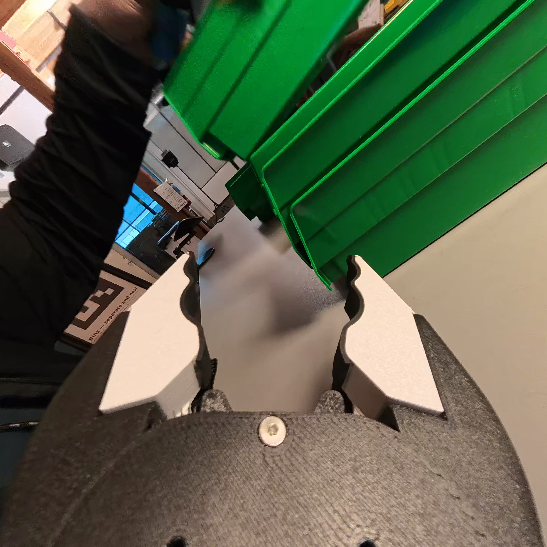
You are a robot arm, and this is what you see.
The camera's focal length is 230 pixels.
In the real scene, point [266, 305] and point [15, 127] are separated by 496.4 centimeters, point to point.
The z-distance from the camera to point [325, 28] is 20.6 centimeters.
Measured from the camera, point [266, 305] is 28.0 centimeters away.
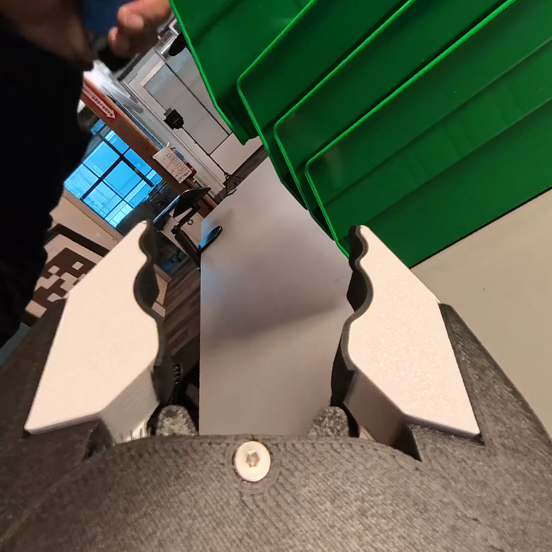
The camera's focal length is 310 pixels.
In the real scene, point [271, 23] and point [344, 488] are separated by 15.9 centimeters, point to point.
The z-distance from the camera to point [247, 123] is 14.8 centimeters.
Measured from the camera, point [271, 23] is 12.3 centimeters away.
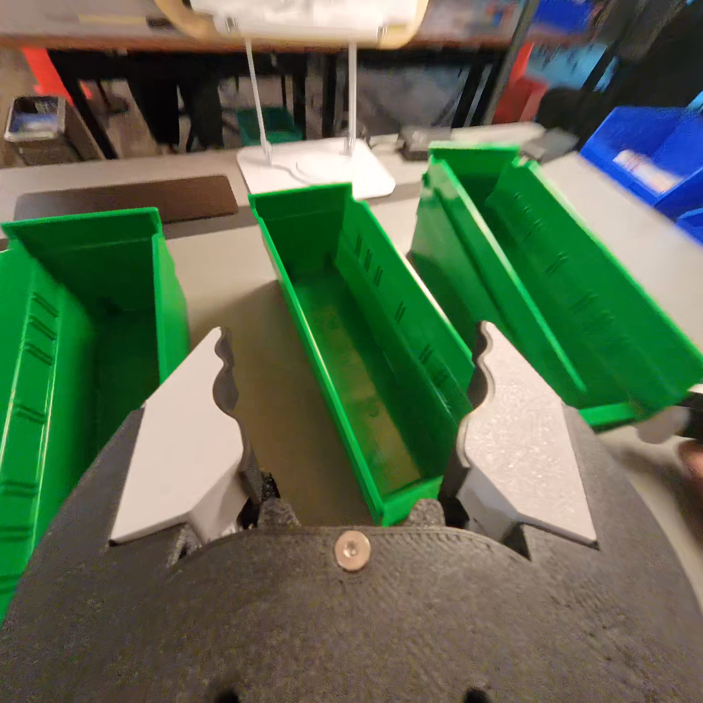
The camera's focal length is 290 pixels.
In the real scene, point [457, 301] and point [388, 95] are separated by 337.5 centimeters, point to point.
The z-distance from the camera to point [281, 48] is 120.4 centimeters.
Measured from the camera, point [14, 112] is 133.9 centimeters away.
